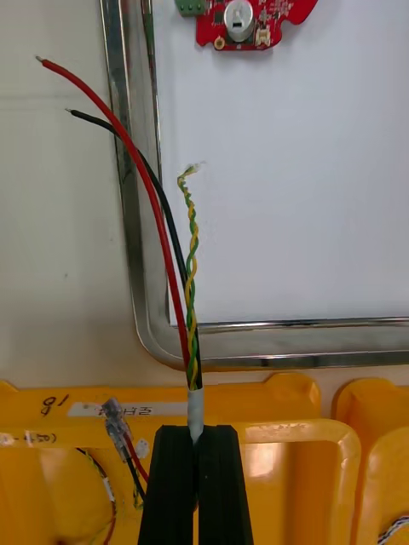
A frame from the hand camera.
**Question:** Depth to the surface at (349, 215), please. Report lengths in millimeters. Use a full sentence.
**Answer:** The camera's distance to the surface at (349, 215) comes out to 234 mm.

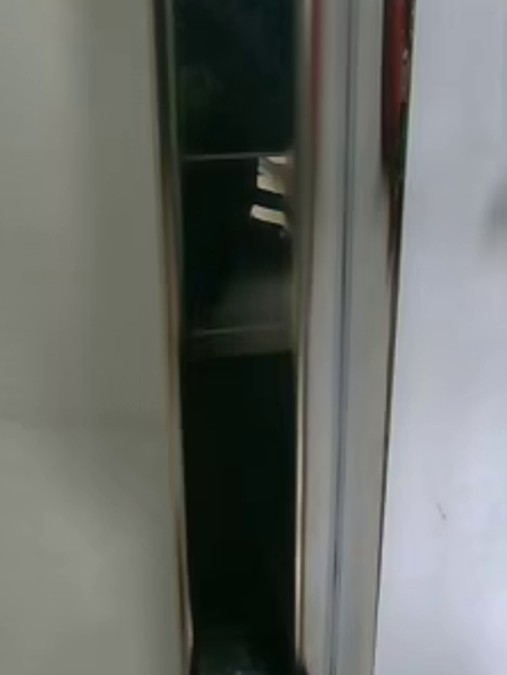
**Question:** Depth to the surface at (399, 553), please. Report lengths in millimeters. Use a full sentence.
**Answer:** The camera's distance to the surface at (399, 553) comes out to 122 mm.

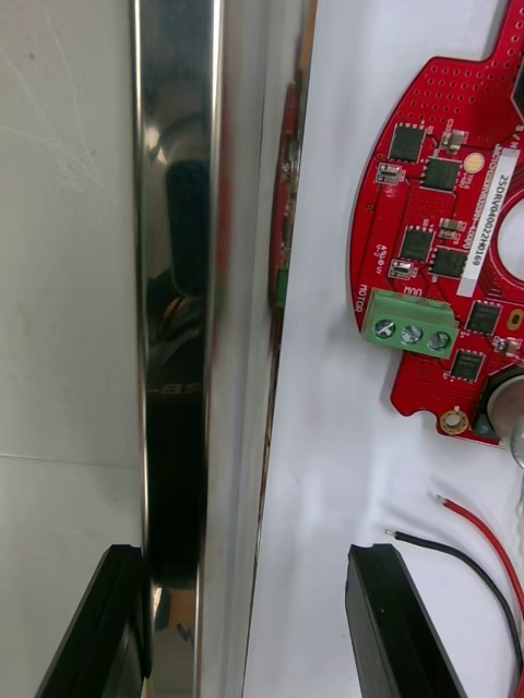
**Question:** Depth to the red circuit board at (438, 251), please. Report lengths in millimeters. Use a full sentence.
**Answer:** The camera's distance to the red circuit board at (438, 251) comes out to 85 mm.

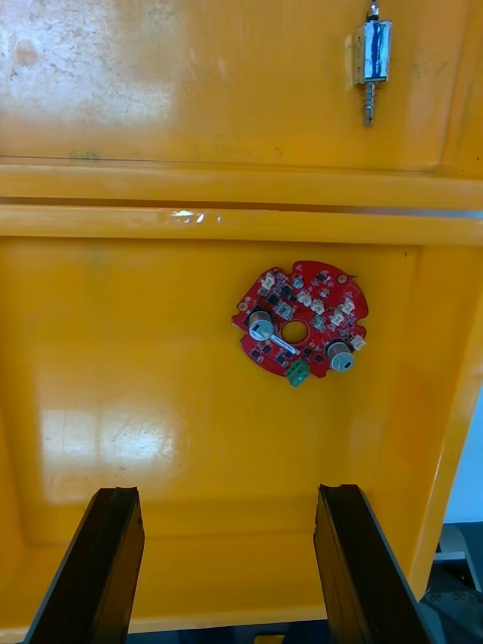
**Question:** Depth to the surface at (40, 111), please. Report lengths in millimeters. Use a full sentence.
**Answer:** The camera's distance to the surface at (40, 111) comes out to 230 mm.

